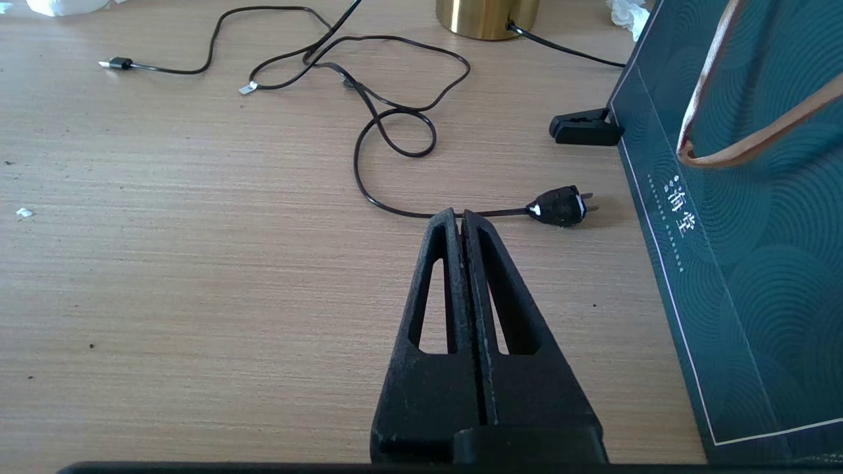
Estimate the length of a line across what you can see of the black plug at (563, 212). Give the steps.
True span ≈ 3.5 cm
Edge pixels: (555, 189), (568, 227)
Span in pixels = sqrt((568 - 555)^2 + (227 - 189)^2) = 40 px
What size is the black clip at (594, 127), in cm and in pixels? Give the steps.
True span ≈ 7.1 cm
Edge pixels: (550, 127), (620, 127)
Span in pixels = 620 - 550 = 70 px
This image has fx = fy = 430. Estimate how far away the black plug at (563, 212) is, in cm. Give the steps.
Depth = focal length * true span / span in pixels = 430 * 3.5 / 40 = 37.6 cm
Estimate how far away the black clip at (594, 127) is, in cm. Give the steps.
Depth = focal length * true span / span in pixels = 430 * 7.1 / 70 = 43.6 cm
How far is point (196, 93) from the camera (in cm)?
43.9
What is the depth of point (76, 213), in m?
0.350
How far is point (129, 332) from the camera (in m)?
0.297
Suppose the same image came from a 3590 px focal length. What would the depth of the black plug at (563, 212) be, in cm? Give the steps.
Depth = focal length * true span / span in pixels = 3590 * 3.5 / 40 = 314.1 cm
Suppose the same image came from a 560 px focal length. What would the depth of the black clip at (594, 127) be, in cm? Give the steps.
Depth = focal length * true span / span in pixels = 560 * 7.1 / 70 = 56.8 cm
